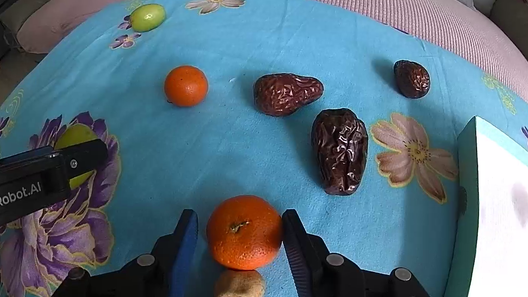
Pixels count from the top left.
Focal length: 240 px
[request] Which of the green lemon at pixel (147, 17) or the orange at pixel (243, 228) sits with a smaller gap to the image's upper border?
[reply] The green lemon.
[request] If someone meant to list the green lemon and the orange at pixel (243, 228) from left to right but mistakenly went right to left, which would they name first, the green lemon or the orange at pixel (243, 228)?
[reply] The orange.
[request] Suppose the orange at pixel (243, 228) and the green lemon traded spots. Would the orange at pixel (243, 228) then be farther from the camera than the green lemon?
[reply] Yes.
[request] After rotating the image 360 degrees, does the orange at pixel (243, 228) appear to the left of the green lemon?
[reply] No.
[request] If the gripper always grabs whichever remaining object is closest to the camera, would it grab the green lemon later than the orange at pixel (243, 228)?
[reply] Yes.
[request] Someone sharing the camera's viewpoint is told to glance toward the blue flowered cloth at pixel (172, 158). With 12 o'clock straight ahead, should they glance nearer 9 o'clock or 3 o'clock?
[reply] 9 o'clock.
